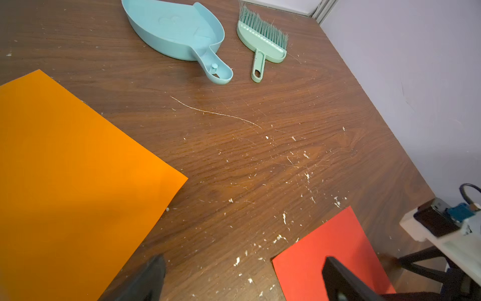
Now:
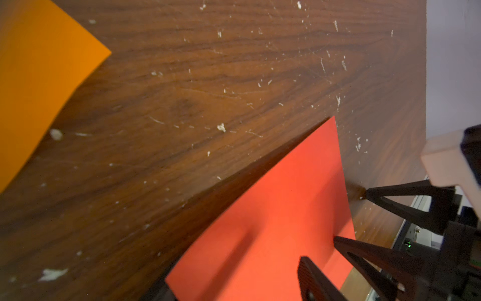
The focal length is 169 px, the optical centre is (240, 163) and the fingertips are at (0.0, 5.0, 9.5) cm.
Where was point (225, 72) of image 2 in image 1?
[231, 175]
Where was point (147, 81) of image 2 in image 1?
[198, 185]
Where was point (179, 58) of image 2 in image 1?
[210, 174]
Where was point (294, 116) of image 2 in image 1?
[274, 189]
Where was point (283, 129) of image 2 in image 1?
[268, 197]
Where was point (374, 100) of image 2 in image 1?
[343, 170]
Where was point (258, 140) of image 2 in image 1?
[252, 205]
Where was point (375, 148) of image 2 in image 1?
[359, 203]
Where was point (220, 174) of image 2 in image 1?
[232, 224]
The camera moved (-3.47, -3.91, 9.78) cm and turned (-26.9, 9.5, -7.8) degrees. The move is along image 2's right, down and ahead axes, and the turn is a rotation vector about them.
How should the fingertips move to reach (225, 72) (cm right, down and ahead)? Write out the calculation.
Same point in image 1: (231, 175)
Lens distortion: small
With the camera's turn undone = (231, 175) rotated by (26.9, -9.5, 7.8) degrees = (204, 87)
Parallax in x = 204 - 225 = -21 px
Pixels from centre = 204 - 240 = -36 px
Depth = (focal length * move right - pixels from centre * move ahead) / parallax = (169 * (-3.47) - (-36) * 9.78) / (-21) = (-586.43 - (-352.08)) / (-21) = -234.35 / (-21) = 11.2 cm
Right of the camera ~ -1.0 cm
Down from the camera ~ -5.7 cm
Offset = (right, down, depth) - fingertips = (-1.0, -5.7, 11.2) - (0.0, 5.0, 9.5) = (-1.0, -10.7, 1.7) cm
Between the fingers? no
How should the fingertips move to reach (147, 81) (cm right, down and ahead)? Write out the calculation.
Same point in image 1: (198, 185)
Lens distortion: small
With the camera's turn undone = (198, 185) rotated by (26.9, -9.5, 7.8) degrees = (165, 93)
Parallax in x = 165 - 147 = 18 px
Pixels from centre = 165 - 240 = -75 px
Depth = (focal length * move right - pixels from centre * move ahead) / parallax = (169 * (-3.47) - (-75) * 9.78) / 18 = (-586.43 - (-733.5)) / 18 = 147.07 / 18 = 8.2 cm
Right of the camera ~ -4.6 cm
Down from the camera ~ -3.7 cm
Offset = (right, down, depth) - fingertips = (-4.6, -3.7, 8.2) - (0.0, 5.0, 9.5) = (-4.6, -8.7, -1.3) cm
Between the fingers? no
